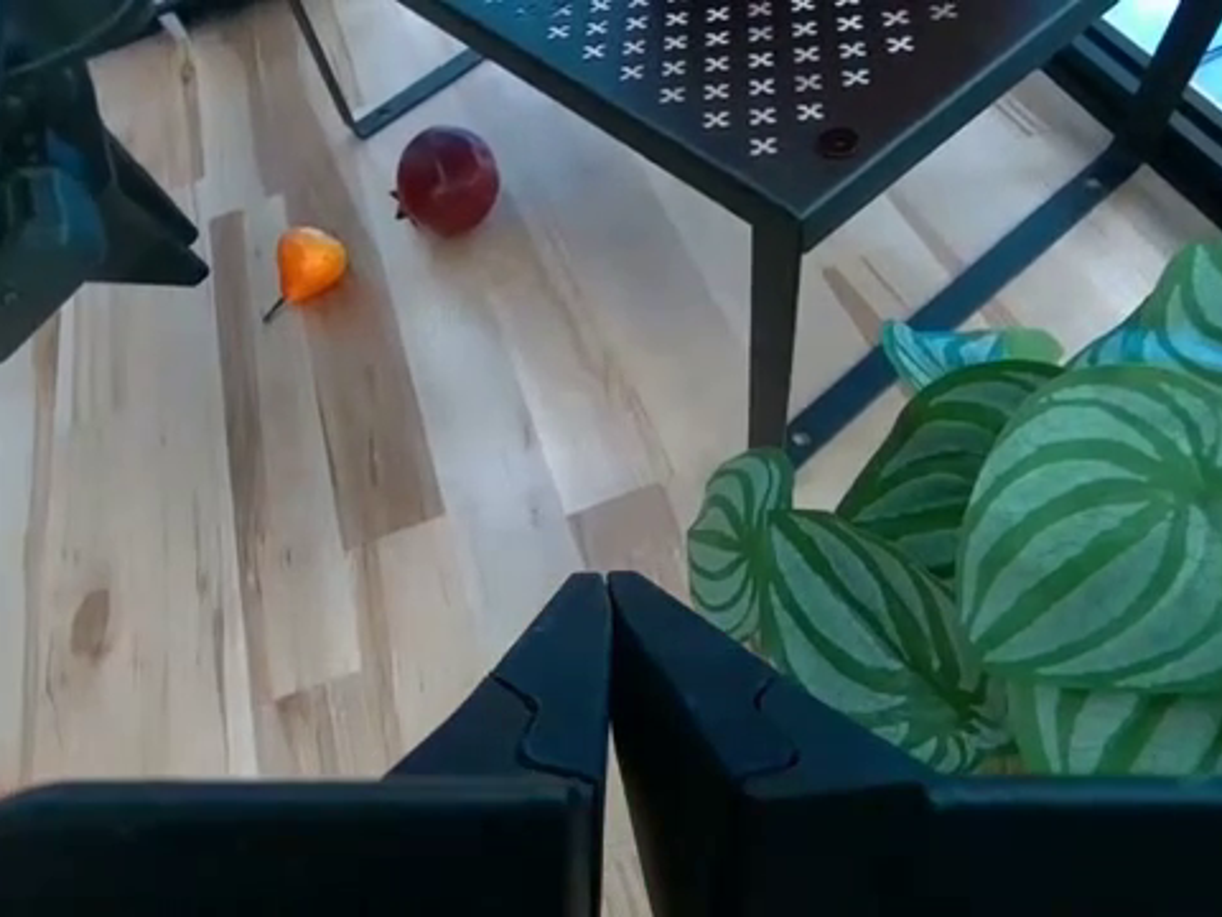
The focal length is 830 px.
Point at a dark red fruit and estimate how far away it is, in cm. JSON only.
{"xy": [446, 192], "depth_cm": 38.0}
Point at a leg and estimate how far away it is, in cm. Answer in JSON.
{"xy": [780, 240], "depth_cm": 19.7}
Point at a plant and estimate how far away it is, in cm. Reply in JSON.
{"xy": [1050, 602], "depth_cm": 15.0}
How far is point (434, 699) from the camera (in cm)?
29.0
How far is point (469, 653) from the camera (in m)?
0.296
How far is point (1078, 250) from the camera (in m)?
0.327
